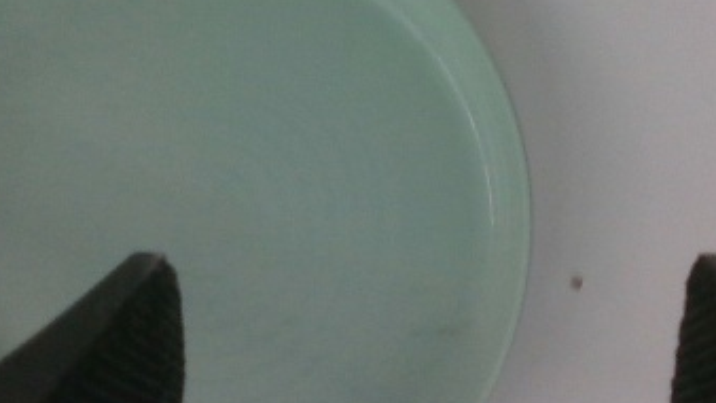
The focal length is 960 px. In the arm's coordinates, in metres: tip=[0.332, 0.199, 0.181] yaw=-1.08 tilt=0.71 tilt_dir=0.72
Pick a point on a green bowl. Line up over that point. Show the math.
Green bowl: pixel (200, 172)
Where the gripper would land: (510, 364)
Gap right in the image: about -0.091 m
Gap up in the image: about 0.054 m
Image right, in the arm's axes = (cos(yaw), sin(yaw)) = (cos(-1.08), sin(-1.08)) = (0.471, -0.882)
Image up, in the arm's axes = (-sin(yaw), cos(yaw)) = (0.882, 0.471)
Move = gap right * image right + gap up * image up = -0.091 * (0.471, -0.882) + 0.054 * (0.882, 0.471) = (0.005, 0.106) m
Target = tip + move = (0.332, 0.199) + (0.005, 0.106) = (0.337, 0.305) m
Distance to move = sqrt(0.005^2 + 0.106^2) = 0.106 m
Lined up before moving (within 0.02 m)? 0.106 >= 0.02, so no
